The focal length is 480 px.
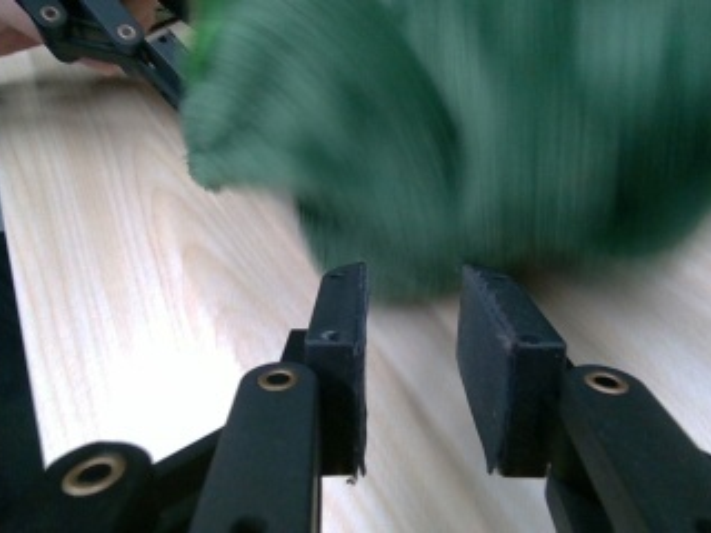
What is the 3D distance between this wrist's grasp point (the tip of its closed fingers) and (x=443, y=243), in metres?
0.016

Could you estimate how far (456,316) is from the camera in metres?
0.153

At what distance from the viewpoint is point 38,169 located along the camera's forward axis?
9.86 inches

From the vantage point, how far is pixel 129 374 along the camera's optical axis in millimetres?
166

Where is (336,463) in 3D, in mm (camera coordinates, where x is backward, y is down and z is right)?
(-79, 32, -3)

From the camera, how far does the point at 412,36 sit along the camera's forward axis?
4.45 inches

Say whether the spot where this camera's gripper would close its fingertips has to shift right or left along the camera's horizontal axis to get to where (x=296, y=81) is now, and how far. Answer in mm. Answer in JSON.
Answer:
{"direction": "left", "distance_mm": 26}

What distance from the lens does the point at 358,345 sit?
0.242 ft

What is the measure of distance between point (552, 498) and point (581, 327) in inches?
3.20

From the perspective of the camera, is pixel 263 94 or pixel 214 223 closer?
pixel 263 94

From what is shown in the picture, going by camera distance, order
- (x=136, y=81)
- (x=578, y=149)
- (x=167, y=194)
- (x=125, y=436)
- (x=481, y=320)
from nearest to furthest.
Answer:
1. (x=481, y=320)
2. (x=578, y=149)
3. (x=125, y=436)
4. (x=167, y=194)
5. (x=136, y=81)

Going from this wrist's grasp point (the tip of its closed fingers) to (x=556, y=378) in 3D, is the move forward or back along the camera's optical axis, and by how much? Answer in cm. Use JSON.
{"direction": "back", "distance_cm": 4.0}

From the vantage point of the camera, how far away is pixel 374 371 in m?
0.148

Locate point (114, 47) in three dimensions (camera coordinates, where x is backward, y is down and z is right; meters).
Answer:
(-0.178, -0.080, -0.088)

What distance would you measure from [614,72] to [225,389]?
0.138 m

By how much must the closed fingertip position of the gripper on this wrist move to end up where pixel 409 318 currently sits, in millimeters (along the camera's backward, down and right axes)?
(-44, 10, 6)

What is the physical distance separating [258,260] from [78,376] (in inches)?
2.91

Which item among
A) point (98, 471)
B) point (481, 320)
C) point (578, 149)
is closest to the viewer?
point (98, 471)

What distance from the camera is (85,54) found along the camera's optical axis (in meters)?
0.189

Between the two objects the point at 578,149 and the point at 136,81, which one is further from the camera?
the point at 136,81

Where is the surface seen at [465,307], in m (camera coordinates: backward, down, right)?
(-0.102, 0.009, 0.023)

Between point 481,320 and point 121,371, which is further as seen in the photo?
point 121,371

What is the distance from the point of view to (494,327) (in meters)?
0.080

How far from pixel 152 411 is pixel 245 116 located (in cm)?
9.8

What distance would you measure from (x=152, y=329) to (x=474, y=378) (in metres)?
0.128

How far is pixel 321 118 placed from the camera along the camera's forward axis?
11.9 centimetres
